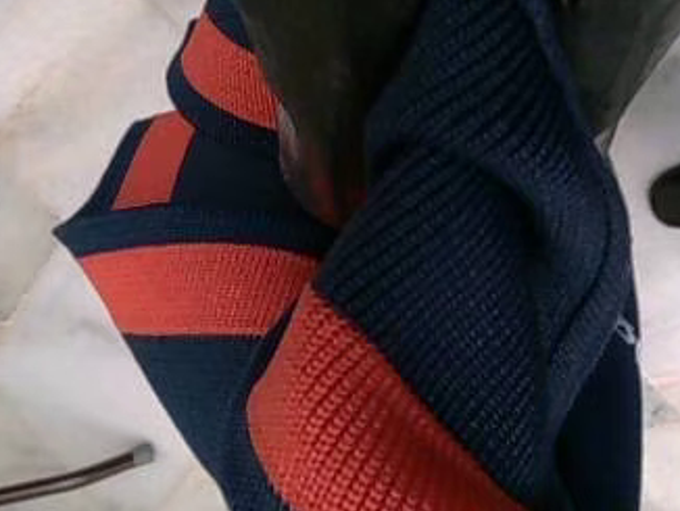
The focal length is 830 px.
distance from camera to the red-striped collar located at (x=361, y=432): 0.059 metres.
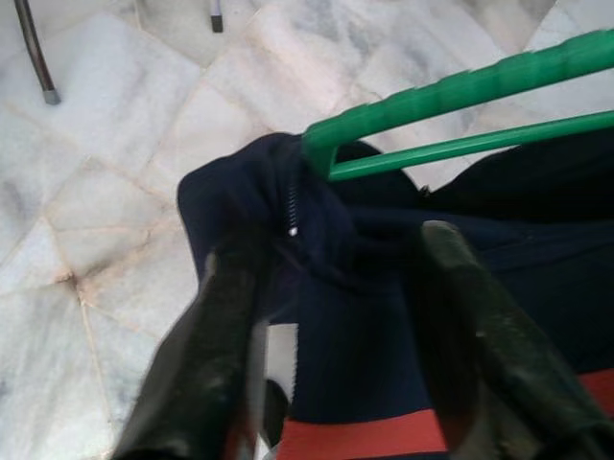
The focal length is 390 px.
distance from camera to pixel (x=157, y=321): 0.712 metres.
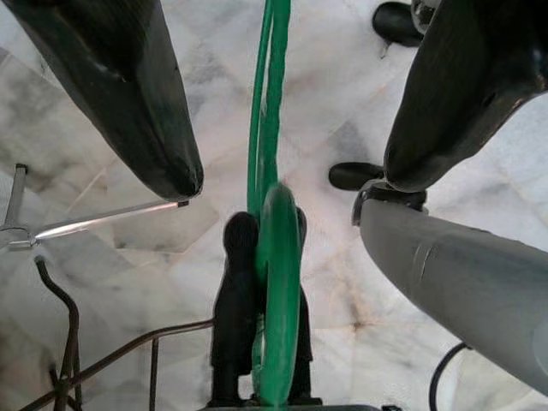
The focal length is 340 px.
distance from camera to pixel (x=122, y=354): 0.814 metres.
